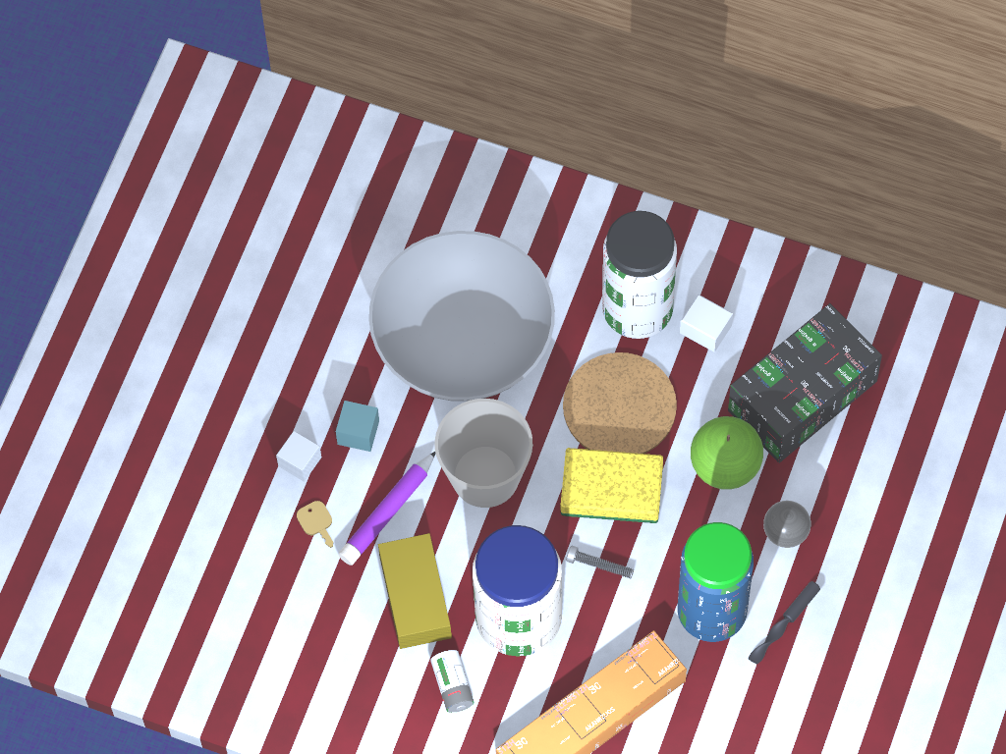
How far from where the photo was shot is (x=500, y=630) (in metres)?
3.31

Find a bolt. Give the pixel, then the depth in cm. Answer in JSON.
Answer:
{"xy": [597, 563], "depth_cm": 339.1}

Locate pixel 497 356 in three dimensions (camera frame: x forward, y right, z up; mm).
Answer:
(3481, -5, 19)

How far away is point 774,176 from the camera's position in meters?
3.90

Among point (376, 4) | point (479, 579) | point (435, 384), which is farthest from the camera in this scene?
point (376, 4)

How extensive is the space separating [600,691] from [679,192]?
0.85 metres

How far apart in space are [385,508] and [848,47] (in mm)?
646

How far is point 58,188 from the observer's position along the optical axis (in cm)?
447.4

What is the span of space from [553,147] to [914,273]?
40.8 centimetres

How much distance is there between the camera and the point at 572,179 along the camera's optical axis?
3.56m

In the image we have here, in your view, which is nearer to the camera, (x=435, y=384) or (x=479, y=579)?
(x=479, y=579)

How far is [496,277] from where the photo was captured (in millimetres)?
3498

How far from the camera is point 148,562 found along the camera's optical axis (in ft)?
11.19

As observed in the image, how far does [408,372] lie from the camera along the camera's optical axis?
345.5cm

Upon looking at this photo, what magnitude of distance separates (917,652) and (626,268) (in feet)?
1.42

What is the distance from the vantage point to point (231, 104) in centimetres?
359.4

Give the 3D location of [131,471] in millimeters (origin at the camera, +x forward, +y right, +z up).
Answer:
(3446, -342, -87)

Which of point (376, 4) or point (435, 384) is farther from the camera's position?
point (376, 4)

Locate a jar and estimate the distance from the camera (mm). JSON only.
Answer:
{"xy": [714, 581], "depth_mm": 3235}
